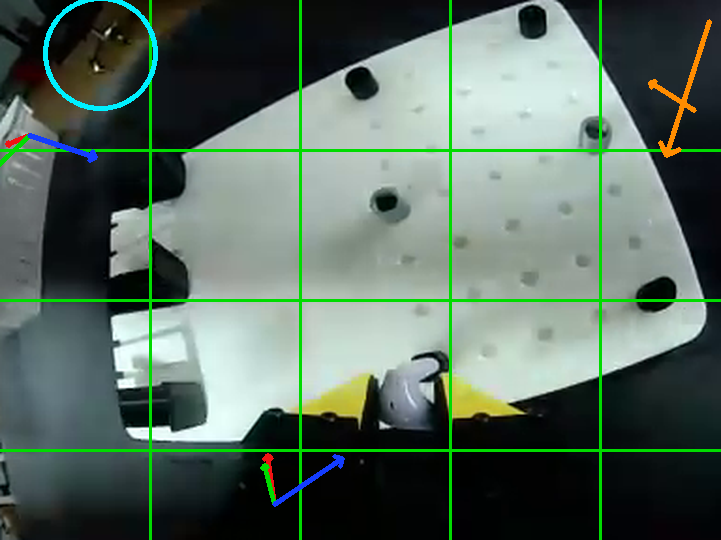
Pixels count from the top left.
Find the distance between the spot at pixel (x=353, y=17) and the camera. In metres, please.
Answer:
0.188
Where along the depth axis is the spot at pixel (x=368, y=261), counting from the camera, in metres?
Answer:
0.153
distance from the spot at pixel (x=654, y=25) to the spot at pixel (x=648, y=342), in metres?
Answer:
0.144
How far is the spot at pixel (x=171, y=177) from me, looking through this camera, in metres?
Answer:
0.193
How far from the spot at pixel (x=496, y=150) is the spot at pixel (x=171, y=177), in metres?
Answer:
0.163
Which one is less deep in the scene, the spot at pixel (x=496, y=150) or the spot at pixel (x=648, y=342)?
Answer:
spot at pixel (x=648, y=342)
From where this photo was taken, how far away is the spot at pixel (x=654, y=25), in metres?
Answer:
0.119
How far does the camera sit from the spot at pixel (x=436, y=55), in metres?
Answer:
0.155
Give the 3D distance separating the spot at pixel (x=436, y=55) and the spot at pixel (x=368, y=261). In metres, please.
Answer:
0.096
